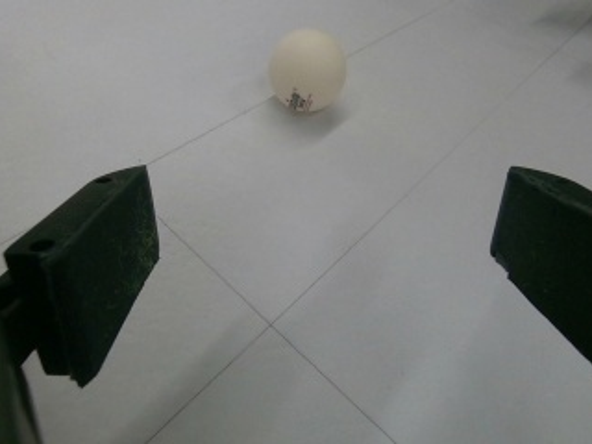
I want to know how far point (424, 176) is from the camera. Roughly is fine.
19 cm
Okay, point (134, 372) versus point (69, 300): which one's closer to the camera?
point (69, 300)
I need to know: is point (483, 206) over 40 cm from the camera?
no
